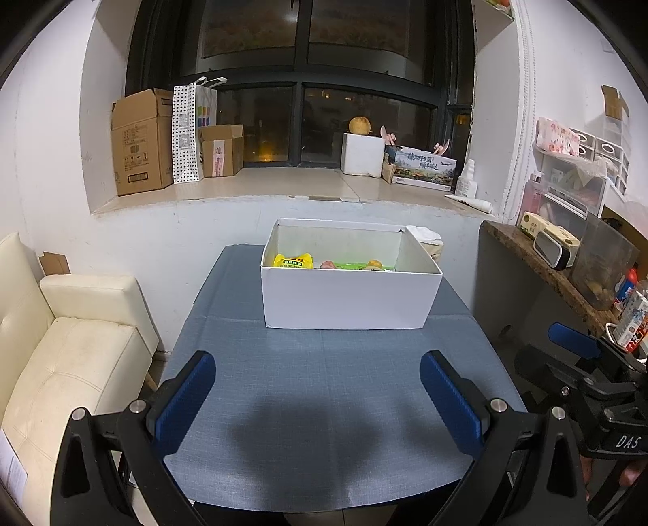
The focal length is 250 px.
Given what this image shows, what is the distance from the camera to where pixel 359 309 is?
0.396m

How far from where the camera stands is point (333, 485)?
20.9cm

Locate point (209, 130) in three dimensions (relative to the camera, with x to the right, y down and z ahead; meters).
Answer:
(-0.413, -0.564, 0.752)

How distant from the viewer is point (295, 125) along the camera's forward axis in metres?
0.977

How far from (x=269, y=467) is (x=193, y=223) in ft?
2.122

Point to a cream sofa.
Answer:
(61, 364)

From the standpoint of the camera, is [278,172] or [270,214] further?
[278,172]

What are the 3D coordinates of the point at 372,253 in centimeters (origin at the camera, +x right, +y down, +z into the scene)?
(12.3, -6.3, 56.7)

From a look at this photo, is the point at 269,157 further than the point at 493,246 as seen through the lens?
Yes

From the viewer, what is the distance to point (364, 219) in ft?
2.293

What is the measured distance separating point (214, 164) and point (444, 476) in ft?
3.603

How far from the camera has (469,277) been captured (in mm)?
861

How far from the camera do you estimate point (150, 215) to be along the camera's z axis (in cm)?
60.9

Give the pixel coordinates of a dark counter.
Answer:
(547, 267)

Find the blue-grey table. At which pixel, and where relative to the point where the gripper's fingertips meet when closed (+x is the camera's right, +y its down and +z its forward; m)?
(324, 397), offset (0.007, 0.124, 0.181)

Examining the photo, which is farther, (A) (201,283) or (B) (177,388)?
(A) (201,283)

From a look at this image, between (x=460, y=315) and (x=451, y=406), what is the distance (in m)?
0.464

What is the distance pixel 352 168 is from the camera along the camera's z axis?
0.965 metres

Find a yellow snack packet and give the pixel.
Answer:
[294,261]

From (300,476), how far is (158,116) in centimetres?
102.2

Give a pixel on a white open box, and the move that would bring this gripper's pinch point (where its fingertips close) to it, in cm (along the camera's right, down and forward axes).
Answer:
(348, 300), offset (4.6, -0.4, 25.2)

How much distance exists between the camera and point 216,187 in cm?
72.7
